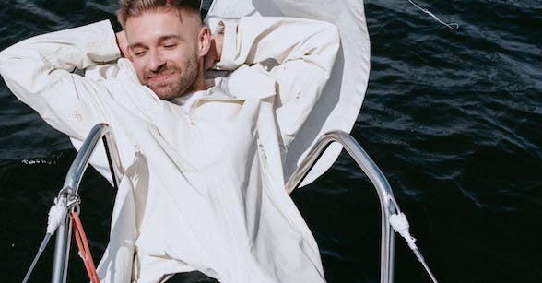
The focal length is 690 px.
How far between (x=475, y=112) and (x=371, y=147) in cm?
116

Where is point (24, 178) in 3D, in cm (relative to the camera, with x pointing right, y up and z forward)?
(-197, -30, 536)

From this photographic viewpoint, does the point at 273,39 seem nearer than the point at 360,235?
Yes

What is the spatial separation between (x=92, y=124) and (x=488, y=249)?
3171 mm

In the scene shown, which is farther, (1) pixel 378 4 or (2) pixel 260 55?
(1) pixel 378 4

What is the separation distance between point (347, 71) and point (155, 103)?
1346mm

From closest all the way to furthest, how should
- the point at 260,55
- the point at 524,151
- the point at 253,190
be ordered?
the point at 253,190
the point at 260,55
the point at 524,151

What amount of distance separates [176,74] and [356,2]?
3.77 ft

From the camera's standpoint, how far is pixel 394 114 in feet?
21.1

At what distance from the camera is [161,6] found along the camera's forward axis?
352cm

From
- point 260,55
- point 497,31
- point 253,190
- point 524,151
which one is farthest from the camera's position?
point 497,31

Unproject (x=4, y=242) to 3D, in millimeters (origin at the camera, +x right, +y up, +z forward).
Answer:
(-1916, -735, 4833)

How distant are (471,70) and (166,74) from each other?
4330mm

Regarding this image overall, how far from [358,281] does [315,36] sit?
2.03m

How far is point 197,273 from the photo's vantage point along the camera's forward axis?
3.16 meters

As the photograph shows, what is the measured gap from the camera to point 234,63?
3.84m

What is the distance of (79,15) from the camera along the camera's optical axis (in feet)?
23.8

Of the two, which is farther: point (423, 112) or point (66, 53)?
point (423, 112)

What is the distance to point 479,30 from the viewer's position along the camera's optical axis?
25.1ft

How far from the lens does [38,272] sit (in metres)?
4.67

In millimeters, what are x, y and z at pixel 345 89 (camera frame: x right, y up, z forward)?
(433, 310, 4202)

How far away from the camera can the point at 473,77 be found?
6997 mm

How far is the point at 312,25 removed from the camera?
3.75 m
